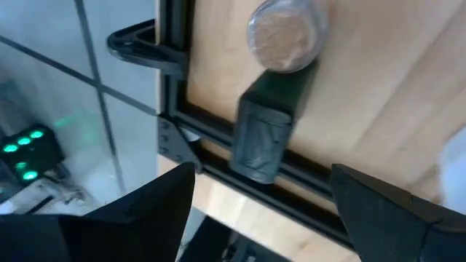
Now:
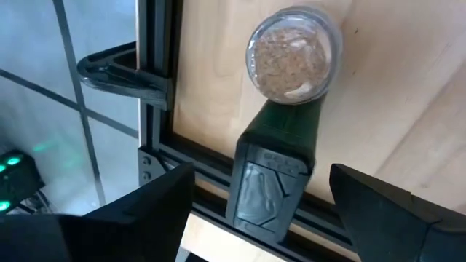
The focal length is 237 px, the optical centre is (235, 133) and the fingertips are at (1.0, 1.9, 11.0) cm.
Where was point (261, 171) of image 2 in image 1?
[256, 123]
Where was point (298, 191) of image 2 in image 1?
[283, 138]
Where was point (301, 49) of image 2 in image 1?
[289, 27]
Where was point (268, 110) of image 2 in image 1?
[264, 77]
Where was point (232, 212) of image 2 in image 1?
[235, 158]
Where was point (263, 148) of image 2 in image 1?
[258, 104]
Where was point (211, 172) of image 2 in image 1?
[220, 135]
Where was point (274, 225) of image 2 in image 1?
[266, 168]
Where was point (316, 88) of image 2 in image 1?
[303, 58]
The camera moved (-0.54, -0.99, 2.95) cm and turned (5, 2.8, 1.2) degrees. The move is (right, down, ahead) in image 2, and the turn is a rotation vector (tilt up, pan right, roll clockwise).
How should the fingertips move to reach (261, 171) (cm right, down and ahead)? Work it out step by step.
Same point in image 1: (256, 123)
Lens distortion: small
Corrected for the turn = (256, 123) rotated by (-5, -2.8, -1.2) degrees = (244, 143)
Parallax in y = 143 - 171 = -28 px
Pixels from centre = 143 - 133 = 10 px
Depth = (focal length * move down - pixels from centre * move ahead) / parallax = (237 * (-0.99) - 10 * 2.95) / (-28) = (-234.63 - 29.5) / (-28) = -264.13 / (-28) = 9.4 cm
Right of the camera = (x - centre x) * depth / focal length = (261 - 235) * 9.4 / 237 = 1.0 cm
Down from the camera = (y - centre y) * depth / focal length = (171 - 133) * 9.4 / 237 = 1.5 cm
From the fingertips = (right, down, depth) - fingertips = (1.0, 1.5, 9.4) - (1.0, 1.9, 11.0) = (0.0, -0.4, -1.6) cm
Between the fingers? yes
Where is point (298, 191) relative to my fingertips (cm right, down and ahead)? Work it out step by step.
Same point in image 1: (283, 138)
Lens distortion: small
Corrected for the turn = (283, 138) rotated by (-5, -2.8, -1.2) degrees = (272, 158)
Parallax in y = 158 - 191 = -33 px
Pixels from centre = 158 - 133 = 25 px
Depth = (focal length * move down - pixels from centre * move ahead) / parallax = (237 * (-0.99) - 25 * 2.95) / (-33) = (-234.63 - 73.75) / (-33) = -308.38 / (-33) = 9.3 cm
Right of the camera = (x - centre x) * depth / focal length = (298 - 235) * 9.3 / 237 = 2.5 cm
Down from the camera = (y - centre y) * depth / focal length = (191 - 133) * 9.3 / 237 = 2.3 cm
From the fingertips = (right, down, depth) - fingertips = (2.5, 2.3, 9.3) - (1.0, 1.9, 11.0) = (1.5, 0.4, -1.7) cm
Between the fingers? yes
